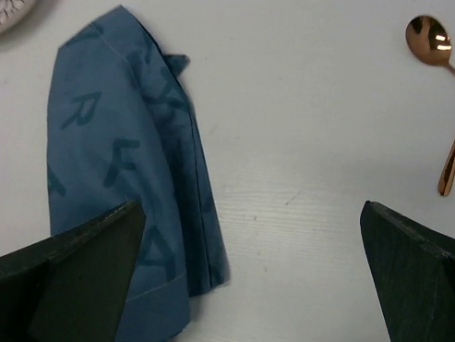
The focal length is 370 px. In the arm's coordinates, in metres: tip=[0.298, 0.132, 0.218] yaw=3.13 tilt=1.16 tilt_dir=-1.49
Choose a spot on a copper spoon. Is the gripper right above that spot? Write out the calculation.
Copper spoon: at (430, 35)
Where the gripper would land: (304, 243)
Error right in the image ≈ 0.138 m
Error up in the image ≈ 0.199 m
Image right, in the arm's axes = (cos(yaw), sin(yaw)) = (cos(3.13), sin(3.13)) = (-1.000, 0.012)
Image up, in the arm's axes = (-sin(yaw), cos(yaw)) = (-0.012, -1.000)
Move = error right × image right + error up × image up = 0.138 × (-1.000, 0.012) + 0.199 × (-0.012, -1.000) = (-0.140, -0.197) m
Target = tip + move = (0.298, 0.132) + (-0.140, -0.197) = (0.158, -0.065) m
Distance to move = √((-0.140)² + (-0.197)²) = 0.242 m
Lined up (within 0.02 m)? 0.242 ≥ 0.02, so no
